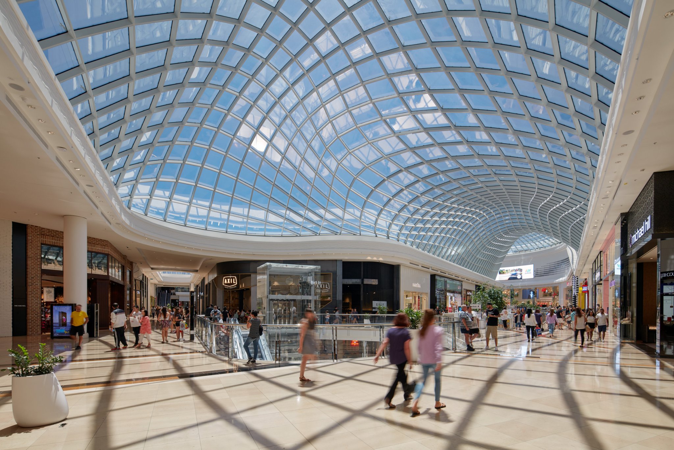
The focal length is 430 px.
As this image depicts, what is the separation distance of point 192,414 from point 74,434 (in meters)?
1.75

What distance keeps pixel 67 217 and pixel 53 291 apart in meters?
14.9

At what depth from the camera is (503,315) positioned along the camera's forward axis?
33281mm

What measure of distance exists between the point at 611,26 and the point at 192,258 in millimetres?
38701

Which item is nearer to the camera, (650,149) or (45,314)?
(650,149)

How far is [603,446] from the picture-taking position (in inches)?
227

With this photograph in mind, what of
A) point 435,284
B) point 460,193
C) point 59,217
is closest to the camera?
point 59,217

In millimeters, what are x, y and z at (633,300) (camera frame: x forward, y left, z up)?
(19969, -13676, -3482)

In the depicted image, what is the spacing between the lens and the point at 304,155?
106ft

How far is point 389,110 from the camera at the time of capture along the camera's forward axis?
83.9 feet

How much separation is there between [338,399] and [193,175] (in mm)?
25453

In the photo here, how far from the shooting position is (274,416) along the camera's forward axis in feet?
24.1

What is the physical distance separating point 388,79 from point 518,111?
658cm

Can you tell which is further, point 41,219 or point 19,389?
point 41,219

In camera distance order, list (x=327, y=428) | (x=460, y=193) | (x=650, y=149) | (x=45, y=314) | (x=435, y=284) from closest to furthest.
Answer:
(x=327, y=428) → (x=650, y=149) → (x=45, y=314) → (x=460, y=193) → (x=435, y=284)

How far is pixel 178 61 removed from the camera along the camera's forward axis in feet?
56.8

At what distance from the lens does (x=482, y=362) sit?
1361cm

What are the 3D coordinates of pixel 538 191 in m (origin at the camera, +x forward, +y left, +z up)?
(36.25, -16.88, 2.82)

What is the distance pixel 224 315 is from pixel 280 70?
66.9ft

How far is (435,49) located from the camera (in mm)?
18031

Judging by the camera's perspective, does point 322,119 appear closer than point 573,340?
No

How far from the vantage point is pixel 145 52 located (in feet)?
48.4

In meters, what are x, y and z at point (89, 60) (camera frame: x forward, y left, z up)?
(13.25, 7.59, 5.02)
